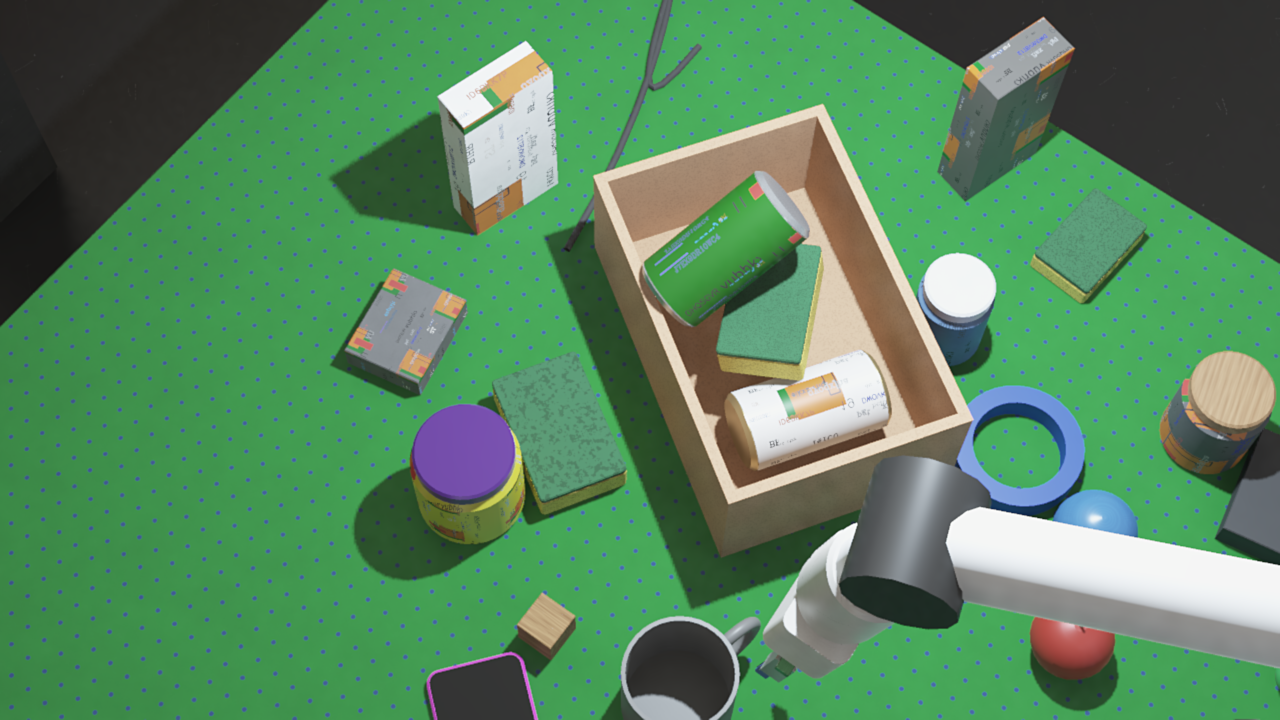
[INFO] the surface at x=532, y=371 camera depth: 1.62m
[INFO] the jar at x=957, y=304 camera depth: 1.58m
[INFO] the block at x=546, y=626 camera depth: 1.53m
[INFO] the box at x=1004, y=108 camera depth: 1.61m
